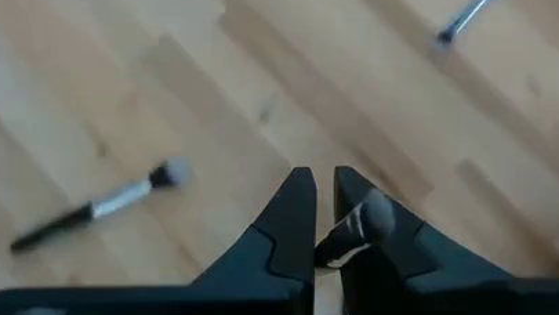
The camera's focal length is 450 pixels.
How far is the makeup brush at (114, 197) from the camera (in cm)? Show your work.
Physical size ≈ 13.4 cm
Endpoints: (18, 238), (187, 167)
Size in pixels = √((187 - 18)² + (238 - 167)²) = 183 px
Distance = focal length · physical size / size in pixels = 450 · 13.4 / 183 = 33.0 cm
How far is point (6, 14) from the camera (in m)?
0.34
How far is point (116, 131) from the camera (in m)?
0.32
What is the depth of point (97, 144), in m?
0.32
